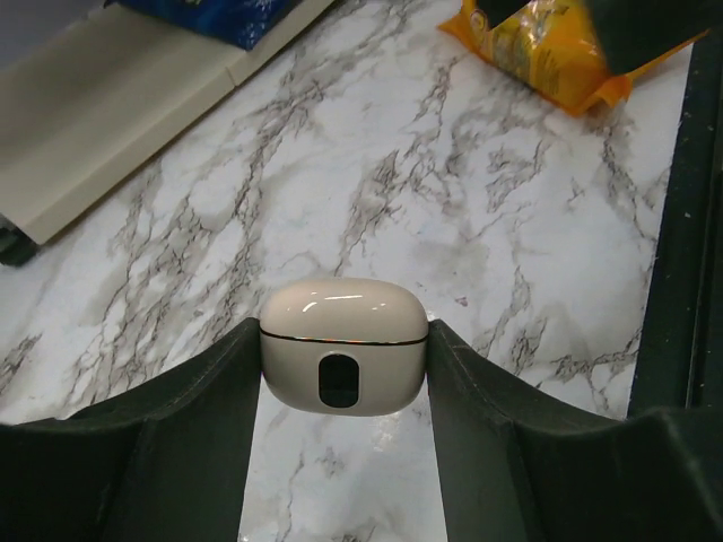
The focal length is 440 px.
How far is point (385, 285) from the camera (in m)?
0.14
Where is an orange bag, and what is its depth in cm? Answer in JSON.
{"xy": [546, 44], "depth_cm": 35.3}
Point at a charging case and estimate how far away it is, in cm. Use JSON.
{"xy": [342, 339], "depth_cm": 13.0}
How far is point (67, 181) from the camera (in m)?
0.36
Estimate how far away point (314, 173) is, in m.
0.37
